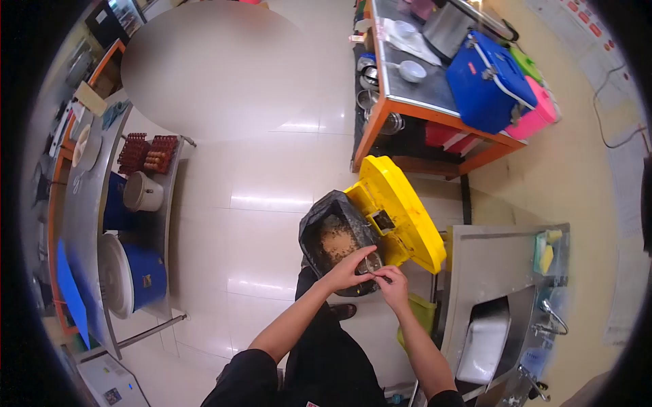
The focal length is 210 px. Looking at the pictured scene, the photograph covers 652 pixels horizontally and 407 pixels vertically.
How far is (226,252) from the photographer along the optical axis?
122.7cm

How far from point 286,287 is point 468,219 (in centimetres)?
144.7

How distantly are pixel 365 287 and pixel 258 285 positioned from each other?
776 mm

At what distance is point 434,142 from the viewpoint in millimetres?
1376

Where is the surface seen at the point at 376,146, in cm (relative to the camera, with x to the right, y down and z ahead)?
(26.0, -39.5, 140.2)

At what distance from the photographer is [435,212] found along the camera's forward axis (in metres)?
1.626

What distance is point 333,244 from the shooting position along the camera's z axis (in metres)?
1.086

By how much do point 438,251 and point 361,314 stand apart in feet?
3.485

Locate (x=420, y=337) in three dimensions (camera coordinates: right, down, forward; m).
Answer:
(0.192, 0.316, 0.393)

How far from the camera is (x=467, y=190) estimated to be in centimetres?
146.0

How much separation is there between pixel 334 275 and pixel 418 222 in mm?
253

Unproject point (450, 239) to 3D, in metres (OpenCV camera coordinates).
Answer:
(0.332, 0.108, 0.557)

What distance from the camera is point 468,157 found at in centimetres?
127.1

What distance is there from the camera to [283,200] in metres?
1.418

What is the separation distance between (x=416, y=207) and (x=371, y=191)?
38.6 cm

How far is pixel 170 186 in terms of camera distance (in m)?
1.108

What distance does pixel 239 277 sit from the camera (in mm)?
1219
